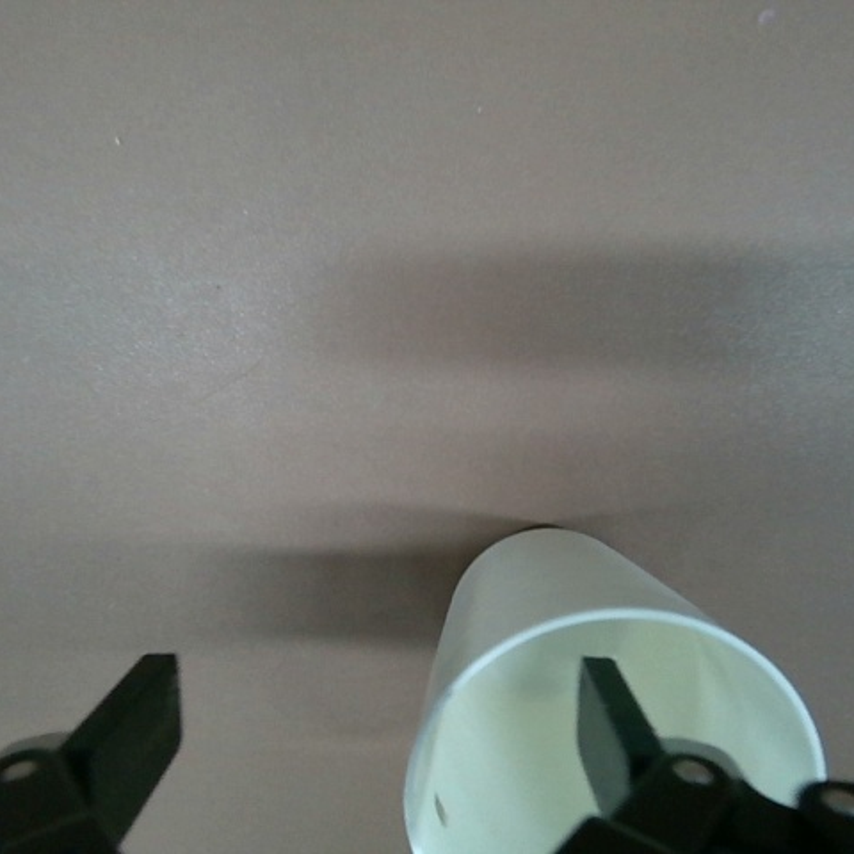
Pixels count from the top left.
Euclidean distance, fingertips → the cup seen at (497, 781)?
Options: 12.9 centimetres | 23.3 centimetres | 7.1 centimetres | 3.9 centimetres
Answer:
3.9 centimetres
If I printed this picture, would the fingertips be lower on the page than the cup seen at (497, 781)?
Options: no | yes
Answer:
no
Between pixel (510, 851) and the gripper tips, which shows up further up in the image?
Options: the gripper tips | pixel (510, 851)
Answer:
the gripper tips
